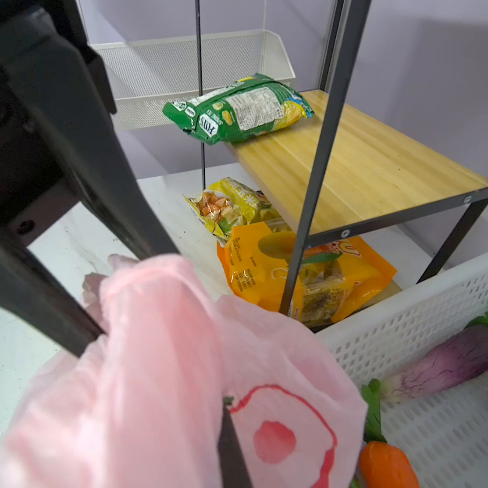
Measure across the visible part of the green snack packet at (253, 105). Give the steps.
Physical size ~ 14.5 cm
Endpoints: (182, 129), (296, 92)
Size in pixels = sqrt((296 - 182)**2 + (129 - 92)**2) = 120 px
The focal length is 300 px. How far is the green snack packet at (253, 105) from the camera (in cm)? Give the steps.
Depth = focal length * physical size / size in pixels = 300 * 14.5 / 120 = 36.2 cm
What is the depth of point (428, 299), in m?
0.281
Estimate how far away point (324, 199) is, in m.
0.264
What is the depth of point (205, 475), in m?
0.062
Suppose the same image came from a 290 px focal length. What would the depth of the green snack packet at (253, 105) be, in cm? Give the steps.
Depth = focal length * physical size / size in pixels = 290 * 14.5 / 120 = 35.0 cm
